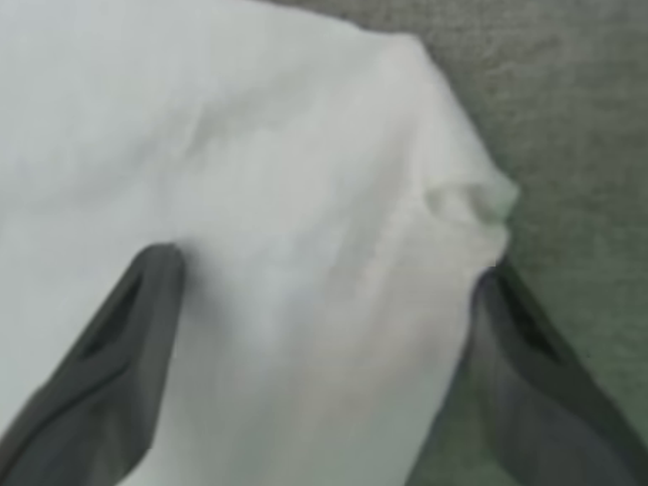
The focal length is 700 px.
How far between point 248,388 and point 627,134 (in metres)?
0.063

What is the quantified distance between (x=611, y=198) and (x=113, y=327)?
0.221 ft

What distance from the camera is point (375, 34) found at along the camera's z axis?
0.322ft

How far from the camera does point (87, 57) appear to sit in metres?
0.105

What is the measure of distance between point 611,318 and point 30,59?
94 millimetres

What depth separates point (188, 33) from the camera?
0.335 ft

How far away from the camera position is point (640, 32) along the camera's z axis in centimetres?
9.1

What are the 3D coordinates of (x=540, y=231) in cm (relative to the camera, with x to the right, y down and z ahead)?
(3.0, -0.2, 9.5)

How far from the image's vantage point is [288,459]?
103 mm

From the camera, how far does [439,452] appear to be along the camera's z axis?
101 millimetres

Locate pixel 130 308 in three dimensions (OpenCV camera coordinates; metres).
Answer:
(-0.025, 0.009, 0.091)

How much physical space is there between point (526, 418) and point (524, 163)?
0.113 feet

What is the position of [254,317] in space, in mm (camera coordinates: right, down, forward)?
(-10, 11, 101)

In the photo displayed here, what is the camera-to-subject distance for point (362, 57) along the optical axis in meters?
0.097

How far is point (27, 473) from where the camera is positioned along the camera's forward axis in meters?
0.070

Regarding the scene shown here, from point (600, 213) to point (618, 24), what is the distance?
2.5 cm

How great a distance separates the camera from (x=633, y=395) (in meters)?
0.093
